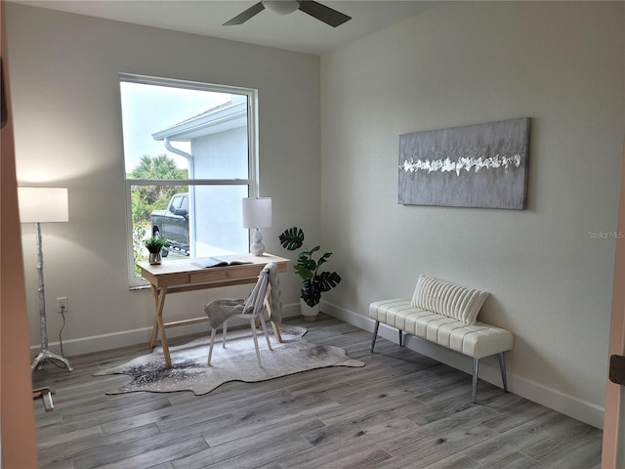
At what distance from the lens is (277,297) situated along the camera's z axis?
12.0 ft

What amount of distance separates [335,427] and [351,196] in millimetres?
2504

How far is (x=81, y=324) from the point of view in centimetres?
387

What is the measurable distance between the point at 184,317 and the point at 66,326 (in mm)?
1005

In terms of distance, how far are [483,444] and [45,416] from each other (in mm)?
2686

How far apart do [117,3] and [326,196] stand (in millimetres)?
2668

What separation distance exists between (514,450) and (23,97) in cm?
422

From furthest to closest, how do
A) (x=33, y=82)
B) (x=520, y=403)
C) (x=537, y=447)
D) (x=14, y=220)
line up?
(x=33, y=82)
(x=520, y=403)
(x=537, y=447)
(x=14, y=220)

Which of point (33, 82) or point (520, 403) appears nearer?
point (520, 403)

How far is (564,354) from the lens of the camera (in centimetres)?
283

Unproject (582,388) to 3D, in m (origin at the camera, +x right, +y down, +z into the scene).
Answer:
(1.66, 0.95, 2.75)

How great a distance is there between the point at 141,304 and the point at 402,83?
122 inches

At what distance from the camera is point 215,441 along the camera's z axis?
256 centimetres

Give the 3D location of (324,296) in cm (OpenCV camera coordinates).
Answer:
(14, 71, 512)

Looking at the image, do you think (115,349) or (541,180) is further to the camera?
(115,349)

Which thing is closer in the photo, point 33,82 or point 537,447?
point 537,447

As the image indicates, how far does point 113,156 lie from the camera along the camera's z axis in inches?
154

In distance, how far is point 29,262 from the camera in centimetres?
360

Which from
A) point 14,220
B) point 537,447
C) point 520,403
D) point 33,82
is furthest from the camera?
point 33,82

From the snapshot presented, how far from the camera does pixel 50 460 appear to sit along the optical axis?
2.37 m

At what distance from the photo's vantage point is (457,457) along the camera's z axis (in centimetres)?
240

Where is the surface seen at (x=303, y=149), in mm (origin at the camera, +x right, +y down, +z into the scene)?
(-102, -932, 4914)

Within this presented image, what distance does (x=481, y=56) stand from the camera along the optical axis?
126 inches
